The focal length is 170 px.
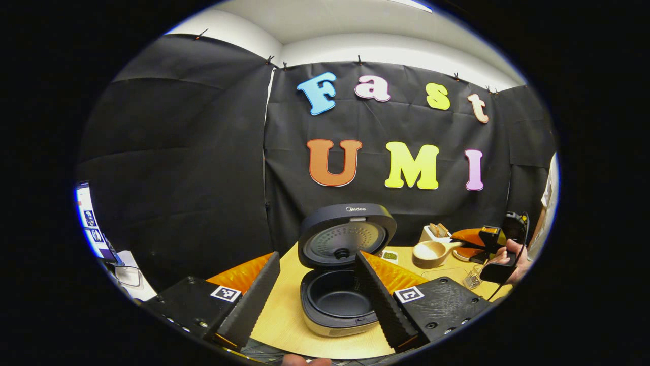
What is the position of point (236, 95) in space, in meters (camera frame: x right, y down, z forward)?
(-0.508, -0.579, 0.695)

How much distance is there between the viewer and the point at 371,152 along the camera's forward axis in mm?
867

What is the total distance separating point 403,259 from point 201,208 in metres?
1.006

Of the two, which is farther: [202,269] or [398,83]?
[398,83]

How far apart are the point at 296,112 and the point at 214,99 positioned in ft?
1.739

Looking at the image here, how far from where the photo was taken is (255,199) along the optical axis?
2.978 feet

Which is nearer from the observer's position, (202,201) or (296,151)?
(202,201)

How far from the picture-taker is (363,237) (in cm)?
35.0

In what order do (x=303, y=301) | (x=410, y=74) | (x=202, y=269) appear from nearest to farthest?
(x=303, y=301)
(x=202, y=269)
(x=410, y=74)

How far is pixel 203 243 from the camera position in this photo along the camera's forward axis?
1.989 feet

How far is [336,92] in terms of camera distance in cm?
87.1

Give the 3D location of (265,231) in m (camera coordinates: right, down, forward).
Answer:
(-0.387, 0.353, 0.968)

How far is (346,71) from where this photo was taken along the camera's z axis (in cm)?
83.5

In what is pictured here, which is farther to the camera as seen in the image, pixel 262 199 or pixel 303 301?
pixel 262 199

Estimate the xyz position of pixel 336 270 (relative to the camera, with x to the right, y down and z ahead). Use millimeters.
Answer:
(34, 266, 383)

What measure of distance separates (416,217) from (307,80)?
1213 mm

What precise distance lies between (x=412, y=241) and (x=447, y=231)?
31.6 centimetres

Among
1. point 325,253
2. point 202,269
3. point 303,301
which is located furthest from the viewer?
point 202,269

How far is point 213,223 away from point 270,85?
1.087 metres

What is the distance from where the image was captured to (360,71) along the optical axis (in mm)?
814

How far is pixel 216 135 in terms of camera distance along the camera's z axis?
0.654 m

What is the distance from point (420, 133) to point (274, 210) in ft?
3.447

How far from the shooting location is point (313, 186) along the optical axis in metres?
0.936
